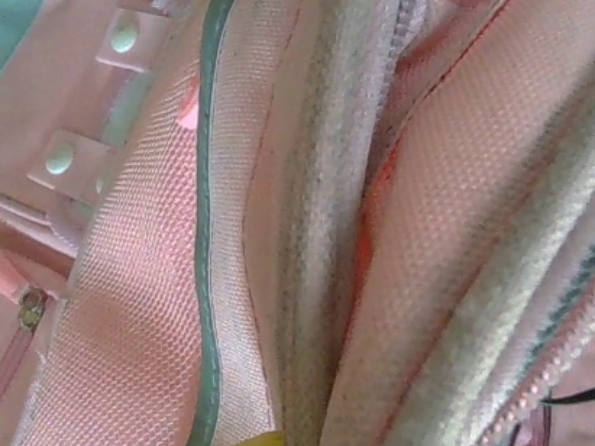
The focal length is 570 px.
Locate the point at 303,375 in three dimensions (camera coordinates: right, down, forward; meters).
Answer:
(0.001, 0.019, 0.070)

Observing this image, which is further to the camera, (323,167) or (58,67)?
(58,67)

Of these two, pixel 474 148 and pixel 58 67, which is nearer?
pixel 474 148

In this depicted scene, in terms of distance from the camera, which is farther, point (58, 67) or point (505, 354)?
point (58, 67)

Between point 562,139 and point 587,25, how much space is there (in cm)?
1.7

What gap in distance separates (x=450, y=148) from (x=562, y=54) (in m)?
0.019

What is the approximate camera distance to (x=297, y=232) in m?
0.074

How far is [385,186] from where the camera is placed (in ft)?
0.240

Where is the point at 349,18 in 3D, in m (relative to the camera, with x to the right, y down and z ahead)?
(0.007, -0.026, 0.073)

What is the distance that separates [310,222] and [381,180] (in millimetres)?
11

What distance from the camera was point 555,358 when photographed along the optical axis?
5.7cm

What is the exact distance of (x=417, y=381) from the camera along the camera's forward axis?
6.0 centimetres

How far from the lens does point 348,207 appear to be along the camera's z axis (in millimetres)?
73

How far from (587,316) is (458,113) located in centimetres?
2.8

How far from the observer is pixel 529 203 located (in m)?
0.064

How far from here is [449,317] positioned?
6.3 cm

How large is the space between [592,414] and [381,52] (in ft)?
0.876

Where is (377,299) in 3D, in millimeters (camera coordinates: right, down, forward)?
(9, 9, 67)

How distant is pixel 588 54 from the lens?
0.070m

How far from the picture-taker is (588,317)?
0.059 metres
